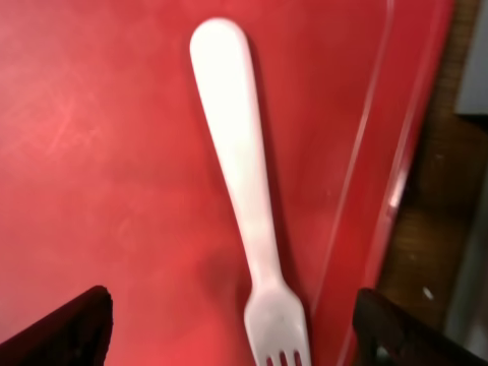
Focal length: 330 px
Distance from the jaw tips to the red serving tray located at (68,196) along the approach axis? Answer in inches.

Approx. 1.9 inches

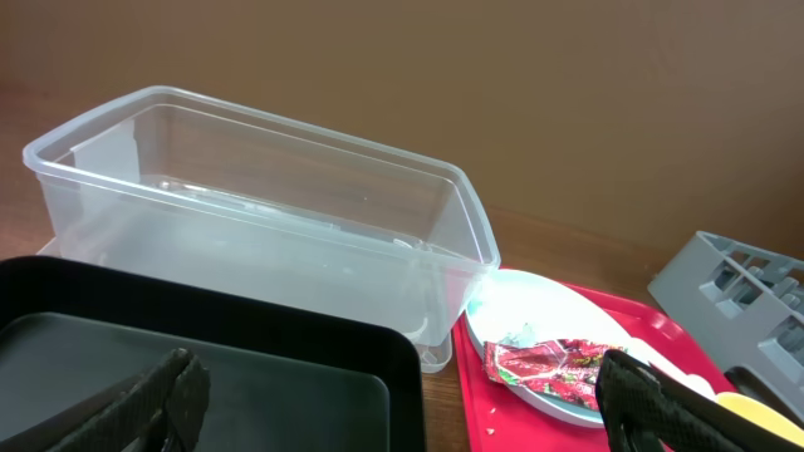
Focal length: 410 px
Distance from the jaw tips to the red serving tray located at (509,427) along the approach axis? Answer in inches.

Approx. 5.2 inches

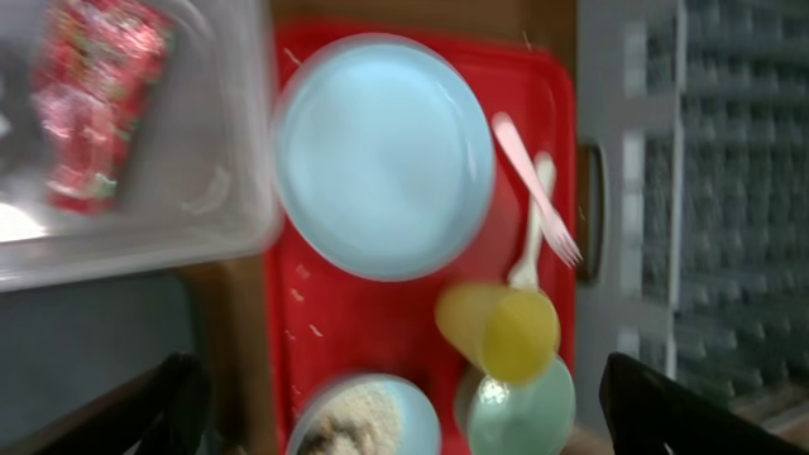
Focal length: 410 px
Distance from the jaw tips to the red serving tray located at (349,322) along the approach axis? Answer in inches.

Approx. 7.8 inches

